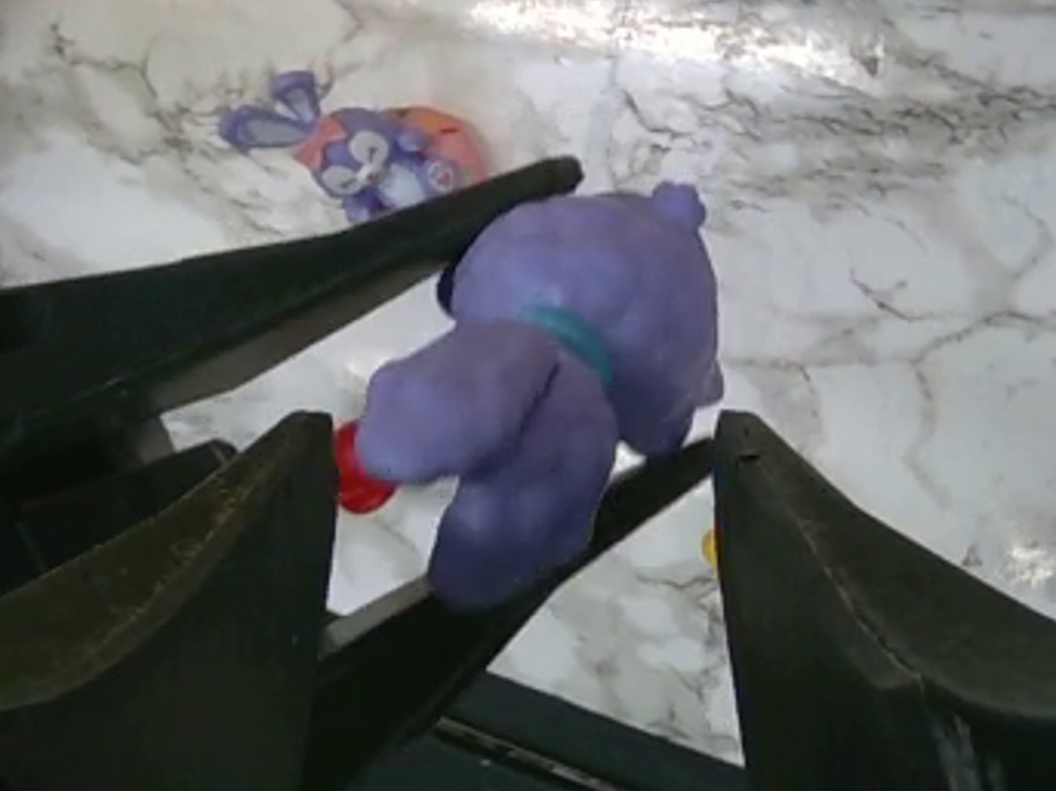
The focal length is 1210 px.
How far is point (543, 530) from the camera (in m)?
0.152
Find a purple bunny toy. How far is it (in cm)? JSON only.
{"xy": [580, 346], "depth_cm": 15.0}
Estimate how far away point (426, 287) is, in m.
0.505
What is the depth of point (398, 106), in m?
0.503
